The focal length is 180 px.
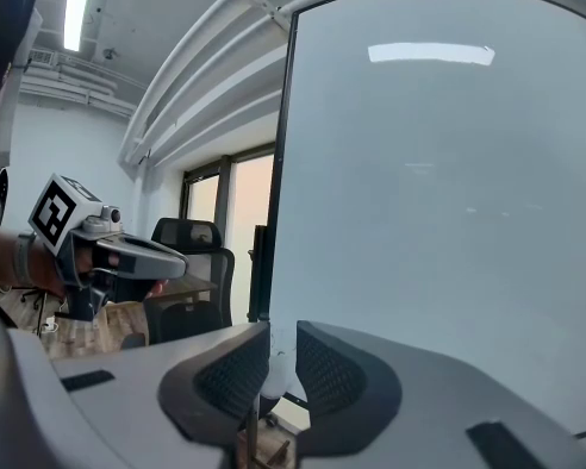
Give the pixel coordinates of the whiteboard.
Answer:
[463, 200]

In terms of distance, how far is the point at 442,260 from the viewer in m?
0.17

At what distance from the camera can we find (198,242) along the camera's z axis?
2.841 feet

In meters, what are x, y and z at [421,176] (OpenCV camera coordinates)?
(0.156, -0.070, 0.189)

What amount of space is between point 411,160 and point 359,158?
0.224ft

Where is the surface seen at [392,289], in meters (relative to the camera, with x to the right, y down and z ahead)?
(0.124, 0.069, 0.204)

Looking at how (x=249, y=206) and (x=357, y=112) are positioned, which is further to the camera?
(x=249, y=206)

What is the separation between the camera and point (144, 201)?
2.10m

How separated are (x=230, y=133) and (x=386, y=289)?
4.280 ft

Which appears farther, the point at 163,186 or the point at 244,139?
the point at 163,186

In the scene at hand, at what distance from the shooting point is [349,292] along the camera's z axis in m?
0.23

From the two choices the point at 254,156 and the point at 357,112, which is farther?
the point at 254,156

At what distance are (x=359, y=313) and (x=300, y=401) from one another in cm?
19.9

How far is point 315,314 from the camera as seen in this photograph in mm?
258

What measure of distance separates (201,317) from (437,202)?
1.01m

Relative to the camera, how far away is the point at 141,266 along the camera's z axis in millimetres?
144

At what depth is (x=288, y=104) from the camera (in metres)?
0.29

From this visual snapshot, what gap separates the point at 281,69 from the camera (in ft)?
2.56
